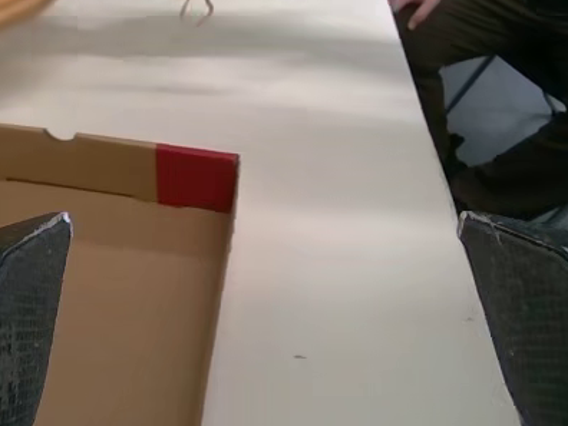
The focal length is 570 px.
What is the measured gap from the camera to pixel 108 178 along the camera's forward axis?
336 mm

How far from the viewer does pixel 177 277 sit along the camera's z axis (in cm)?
31.3

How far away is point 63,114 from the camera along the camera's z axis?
0.397 meters

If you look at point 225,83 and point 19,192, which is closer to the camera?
point 19,192

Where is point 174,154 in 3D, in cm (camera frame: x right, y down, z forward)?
(-6.3, -3.3, 31.9)

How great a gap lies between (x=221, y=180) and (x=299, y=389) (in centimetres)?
12.2

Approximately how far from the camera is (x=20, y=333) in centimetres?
7.4

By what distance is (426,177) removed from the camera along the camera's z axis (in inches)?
15.70

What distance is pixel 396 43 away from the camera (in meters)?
0.511

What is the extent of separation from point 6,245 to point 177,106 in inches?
13.96

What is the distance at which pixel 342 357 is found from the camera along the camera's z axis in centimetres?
29.9

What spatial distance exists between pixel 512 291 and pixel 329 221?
0.268m

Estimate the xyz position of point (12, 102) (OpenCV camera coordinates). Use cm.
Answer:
(-20.3, -8.2, 40.1)

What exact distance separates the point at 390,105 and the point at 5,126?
281 millimetres

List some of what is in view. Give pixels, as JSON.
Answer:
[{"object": "person", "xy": [532, 75]}]

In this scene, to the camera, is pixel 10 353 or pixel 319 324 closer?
pixel 10 353

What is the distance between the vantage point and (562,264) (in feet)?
0.258

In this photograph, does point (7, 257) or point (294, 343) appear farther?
point (294, 343)
